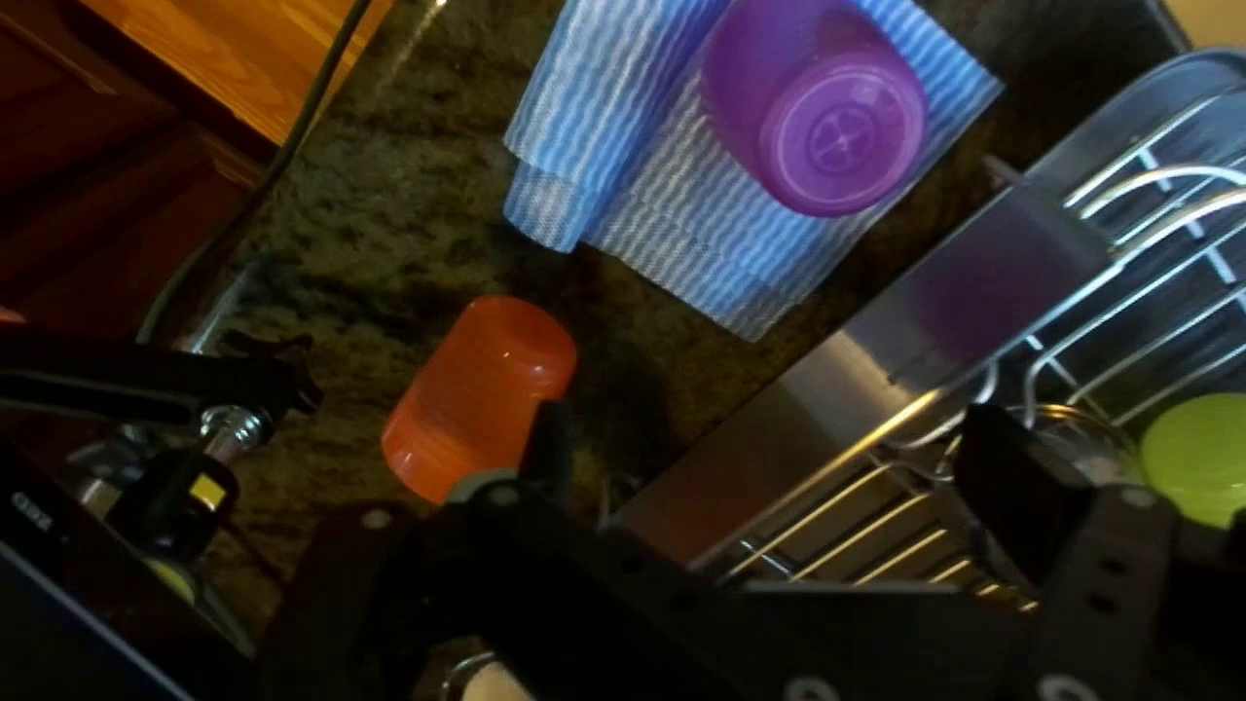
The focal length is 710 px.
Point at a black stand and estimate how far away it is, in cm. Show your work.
Pixel: (118, 374)
Opposite edges: (151, 422), (161, 349)
Size in the image = √((161 − 151)² + (422 − 349)²) = 74 px
True size ≈ 2.7 cm
Depth = focal length × true size / size in the image = 710 × 2.7 / 74 = 25.9 cm
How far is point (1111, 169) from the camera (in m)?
0.275
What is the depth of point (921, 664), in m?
0.083
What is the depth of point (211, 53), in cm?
120.1
